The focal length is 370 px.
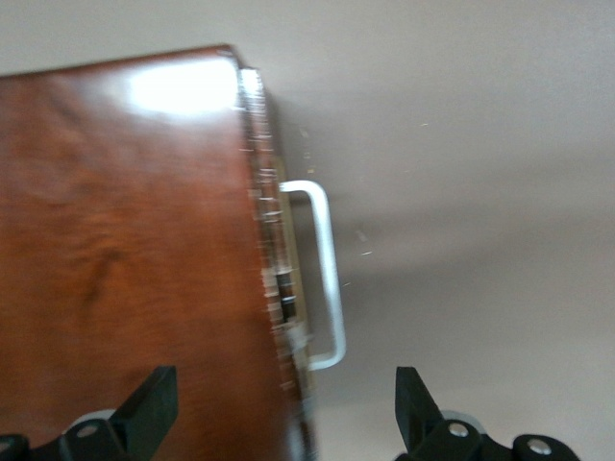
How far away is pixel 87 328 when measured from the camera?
0.256 m

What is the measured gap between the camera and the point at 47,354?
0.259 meters

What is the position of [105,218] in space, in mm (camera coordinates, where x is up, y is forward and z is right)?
(10, 238, -132)

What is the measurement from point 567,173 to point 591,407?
34.5 centimetres

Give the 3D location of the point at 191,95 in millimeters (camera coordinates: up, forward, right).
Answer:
(84, 223, -72)

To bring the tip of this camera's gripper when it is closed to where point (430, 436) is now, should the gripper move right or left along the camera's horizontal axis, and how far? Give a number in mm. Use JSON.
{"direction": "right", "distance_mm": 43}

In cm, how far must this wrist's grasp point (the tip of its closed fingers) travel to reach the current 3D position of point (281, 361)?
10.6

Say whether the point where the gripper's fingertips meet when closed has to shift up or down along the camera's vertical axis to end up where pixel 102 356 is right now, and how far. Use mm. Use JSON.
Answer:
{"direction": "down", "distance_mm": 24}

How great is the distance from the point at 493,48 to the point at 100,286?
45.4 centimetres

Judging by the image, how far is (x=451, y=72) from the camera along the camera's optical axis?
1.372ft

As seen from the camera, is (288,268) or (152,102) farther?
(288,268)

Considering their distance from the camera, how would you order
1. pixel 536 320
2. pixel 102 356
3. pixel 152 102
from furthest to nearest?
pixel 536 320 > pixel 102 356 > pixel 152 102

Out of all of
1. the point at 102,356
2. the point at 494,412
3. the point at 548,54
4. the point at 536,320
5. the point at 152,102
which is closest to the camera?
the point at 152,102

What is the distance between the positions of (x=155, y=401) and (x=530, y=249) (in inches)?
18.88

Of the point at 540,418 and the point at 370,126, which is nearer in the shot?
the point at 370,126

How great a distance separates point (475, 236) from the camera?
1.526 feet

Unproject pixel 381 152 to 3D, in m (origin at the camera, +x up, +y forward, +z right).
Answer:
(0.097, 0.438, 0.083)

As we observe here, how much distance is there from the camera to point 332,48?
16.17 inches

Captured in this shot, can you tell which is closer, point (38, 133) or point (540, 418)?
point (38, 133)

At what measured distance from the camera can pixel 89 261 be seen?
24.5 centimetres

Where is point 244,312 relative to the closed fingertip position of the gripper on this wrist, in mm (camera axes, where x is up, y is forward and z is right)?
(9, 92, -35)

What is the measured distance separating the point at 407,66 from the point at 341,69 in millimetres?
75

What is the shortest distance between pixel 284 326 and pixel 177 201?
11.4 centimetres

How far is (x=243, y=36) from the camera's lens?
40.6 cm

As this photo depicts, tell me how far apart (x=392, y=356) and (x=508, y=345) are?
16.0 centimetres

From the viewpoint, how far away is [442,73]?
0.418 m

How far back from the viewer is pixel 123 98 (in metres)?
0.222
